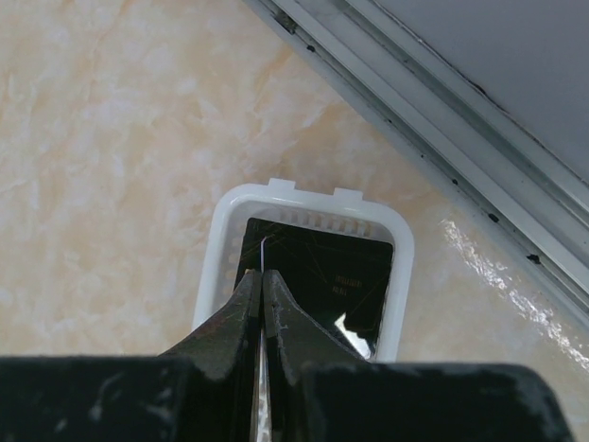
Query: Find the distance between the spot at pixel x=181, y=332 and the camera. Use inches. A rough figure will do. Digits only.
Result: 11
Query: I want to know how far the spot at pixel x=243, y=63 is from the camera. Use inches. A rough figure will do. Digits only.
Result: 10
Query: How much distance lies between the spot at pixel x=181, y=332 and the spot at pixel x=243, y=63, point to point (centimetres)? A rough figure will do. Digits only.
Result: 18
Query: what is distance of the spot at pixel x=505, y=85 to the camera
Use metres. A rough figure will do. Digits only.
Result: 0.26
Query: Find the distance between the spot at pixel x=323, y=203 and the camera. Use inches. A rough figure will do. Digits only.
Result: 8
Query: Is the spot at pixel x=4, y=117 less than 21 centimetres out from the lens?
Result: No
